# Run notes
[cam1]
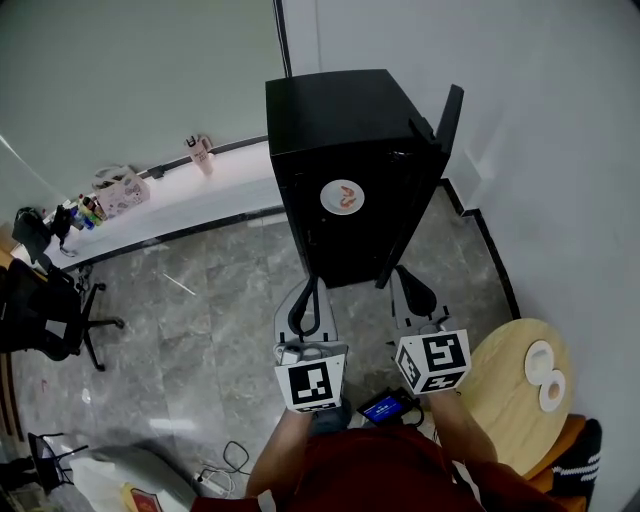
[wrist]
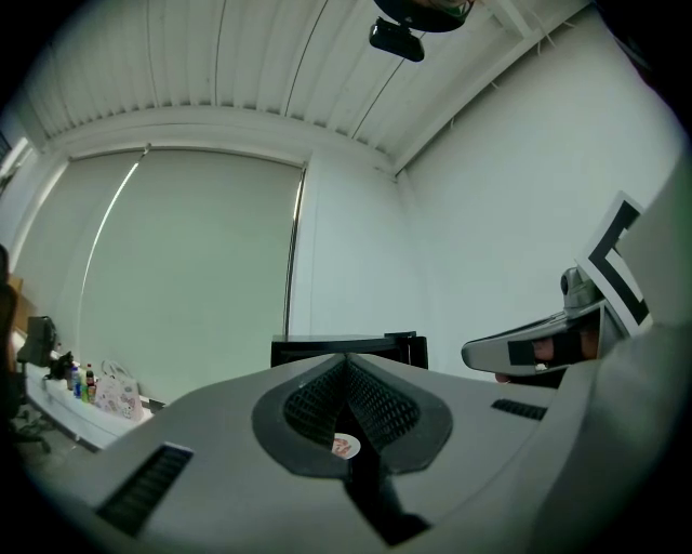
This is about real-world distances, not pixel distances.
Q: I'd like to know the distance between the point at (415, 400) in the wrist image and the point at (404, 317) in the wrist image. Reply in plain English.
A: ~1358 mm
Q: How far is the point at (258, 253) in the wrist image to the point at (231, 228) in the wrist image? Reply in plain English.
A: I'd say 304 mm.
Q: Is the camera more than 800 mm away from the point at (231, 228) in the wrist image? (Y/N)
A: Y.
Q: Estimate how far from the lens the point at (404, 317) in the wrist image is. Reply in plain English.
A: Close to 1293 mm.
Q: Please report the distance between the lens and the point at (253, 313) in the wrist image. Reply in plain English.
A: Close to 983 mm.
